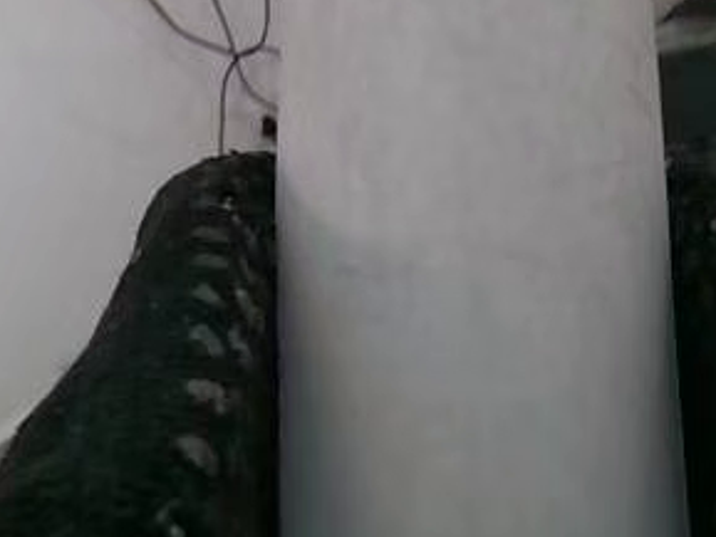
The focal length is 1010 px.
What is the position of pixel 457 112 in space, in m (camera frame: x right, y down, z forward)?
(0.007, -0.012, 0.075)

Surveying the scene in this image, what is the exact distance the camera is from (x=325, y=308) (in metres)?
0.077

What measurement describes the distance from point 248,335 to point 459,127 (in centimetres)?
2.2

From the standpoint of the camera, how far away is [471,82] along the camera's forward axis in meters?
0.075

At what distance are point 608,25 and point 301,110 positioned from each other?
0.026 metres

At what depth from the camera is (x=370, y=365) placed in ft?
0.246

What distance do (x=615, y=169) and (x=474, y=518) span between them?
0.093ft

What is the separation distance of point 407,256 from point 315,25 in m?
0.020

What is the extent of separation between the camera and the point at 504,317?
75mm

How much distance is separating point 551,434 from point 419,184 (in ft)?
0.068

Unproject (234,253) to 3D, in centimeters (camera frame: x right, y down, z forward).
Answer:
(-0.9, -0.1, 7.6)

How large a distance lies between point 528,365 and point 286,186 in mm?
24

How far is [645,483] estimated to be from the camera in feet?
0.257

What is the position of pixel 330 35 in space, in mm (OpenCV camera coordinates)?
(-2, -19, 78)

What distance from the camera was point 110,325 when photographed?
70mm

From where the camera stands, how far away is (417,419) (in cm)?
7.4

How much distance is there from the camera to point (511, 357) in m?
0.075

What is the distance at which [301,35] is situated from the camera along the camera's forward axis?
81mm
